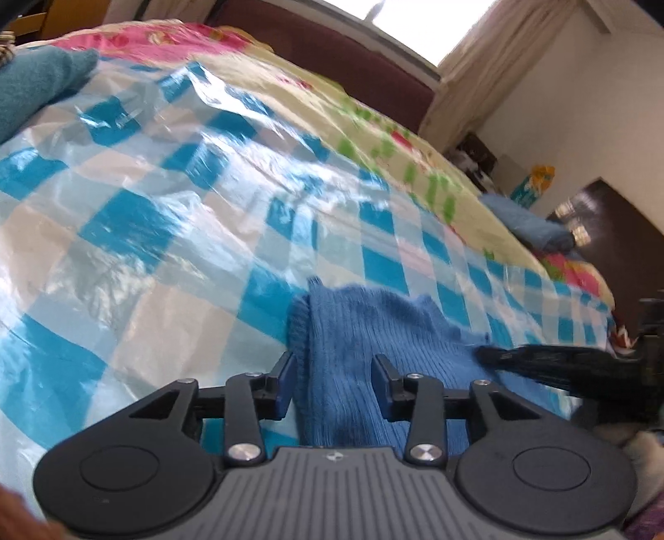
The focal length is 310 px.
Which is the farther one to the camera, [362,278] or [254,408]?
[362,278]

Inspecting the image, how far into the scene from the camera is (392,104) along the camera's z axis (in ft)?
5.536

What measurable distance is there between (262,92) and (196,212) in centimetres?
38.5

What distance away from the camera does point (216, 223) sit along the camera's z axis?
20.9cm

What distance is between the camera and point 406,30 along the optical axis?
1.579m

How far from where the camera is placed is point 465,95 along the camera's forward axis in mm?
1559

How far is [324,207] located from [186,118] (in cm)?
18.4

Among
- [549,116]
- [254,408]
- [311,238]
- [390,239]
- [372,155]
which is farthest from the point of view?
[549,116]

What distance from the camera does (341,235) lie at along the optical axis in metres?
0.316

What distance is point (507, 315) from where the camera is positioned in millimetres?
447

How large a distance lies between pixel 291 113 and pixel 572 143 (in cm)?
187.6

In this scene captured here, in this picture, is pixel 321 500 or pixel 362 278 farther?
pixel 362 278

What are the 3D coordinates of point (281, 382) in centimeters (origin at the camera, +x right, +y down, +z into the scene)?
(-2.0, 3.5, 11.1)

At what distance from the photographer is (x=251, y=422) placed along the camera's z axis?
0.073 meters

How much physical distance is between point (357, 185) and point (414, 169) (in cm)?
22.0

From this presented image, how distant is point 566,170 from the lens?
135.8cm

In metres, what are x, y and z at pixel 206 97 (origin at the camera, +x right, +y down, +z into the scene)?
(-0.152, -0.227, 0.294)
